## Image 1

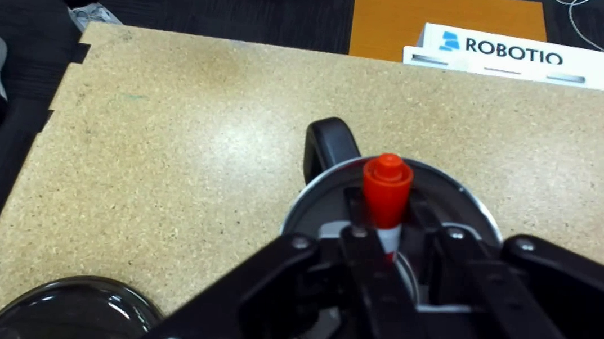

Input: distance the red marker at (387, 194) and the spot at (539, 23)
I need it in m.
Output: 1.275 metres.
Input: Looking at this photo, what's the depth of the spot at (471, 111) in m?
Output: 0.304 metres.
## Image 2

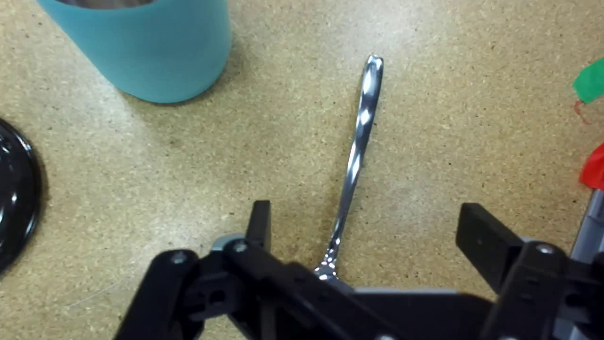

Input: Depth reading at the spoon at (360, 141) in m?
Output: 0.240 metres.
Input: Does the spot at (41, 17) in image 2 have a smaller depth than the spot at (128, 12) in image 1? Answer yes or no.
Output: Yes.
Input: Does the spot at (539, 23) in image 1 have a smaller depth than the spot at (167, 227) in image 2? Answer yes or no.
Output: No.
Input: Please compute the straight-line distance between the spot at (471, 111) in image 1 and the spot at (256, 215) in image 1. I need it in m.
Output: 0.176 metres.
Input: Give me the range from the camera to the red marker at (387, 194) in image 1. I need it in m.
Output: 0.156 metres.
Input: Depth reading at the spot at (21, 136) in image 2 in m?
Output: 0.211 metres.
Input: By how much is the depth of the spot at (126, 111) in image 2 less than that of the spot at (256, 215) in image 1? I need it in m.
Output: 0.043 metres.
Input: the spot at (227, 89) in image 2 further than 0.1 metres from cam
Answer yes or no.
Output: Yes.
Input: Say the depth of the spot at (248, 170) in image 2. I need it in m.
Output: 0.232 metres.
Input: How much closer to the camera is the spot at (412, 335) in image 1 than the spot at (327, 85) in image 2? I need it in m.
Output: 0.175 metres.
